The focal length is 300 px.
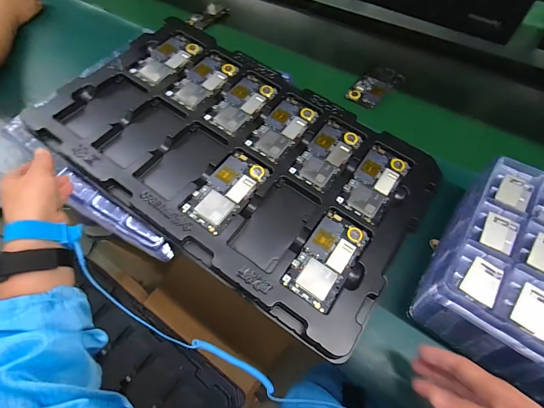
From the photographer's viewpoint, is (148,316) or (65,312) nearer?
(65,312)

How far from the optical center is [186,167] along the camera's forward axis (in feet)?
1.456

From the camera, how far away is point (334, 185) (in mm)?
448

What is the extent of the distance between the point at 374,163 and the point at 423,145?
10.56 inches

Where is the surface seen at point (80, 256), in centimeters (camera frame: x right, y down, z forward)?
(-21.3, 5.9, 33.2)

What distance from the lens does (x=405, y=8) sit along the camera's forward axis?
0.673 meters

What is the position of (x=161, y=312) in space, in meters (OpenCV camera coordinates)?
(-0.300, 0.296, 0.814)

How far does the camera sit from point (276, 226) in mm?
426

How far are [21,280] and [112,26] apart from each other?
0.720m

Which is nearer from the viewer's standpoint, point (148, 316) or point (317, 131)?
point (317, 131)

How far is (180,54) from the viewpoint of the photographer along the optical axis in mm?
545

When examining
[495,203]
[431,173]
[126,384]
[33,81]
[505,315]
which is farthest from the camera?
[33,81]

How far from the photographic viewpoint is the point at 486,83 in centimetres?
71.7

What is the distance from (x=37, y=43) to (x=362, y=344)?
38.07 inches

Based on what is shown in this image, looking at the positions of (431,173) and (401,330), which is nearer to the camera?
(401,330)

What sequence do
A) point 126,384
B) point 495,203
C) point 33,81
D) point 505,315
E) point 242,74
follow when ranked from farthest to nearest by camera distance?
point 33,81
point 126,384
point 242,74
point 495,203
point 505,315

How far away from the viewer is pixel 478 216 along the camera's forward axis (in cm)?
33.5

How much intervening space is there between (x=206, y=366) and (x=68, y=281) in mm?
415

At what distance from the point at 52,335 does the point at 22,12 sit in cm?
89.1

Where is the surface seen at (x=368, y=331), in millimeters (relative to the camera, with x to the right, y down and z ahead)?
(123, 162, 382)

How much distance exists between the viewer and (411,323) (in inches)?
14.77

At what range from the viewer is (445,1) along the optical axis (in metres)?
0.619

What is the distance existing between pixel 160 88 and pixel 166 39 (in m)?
0.120
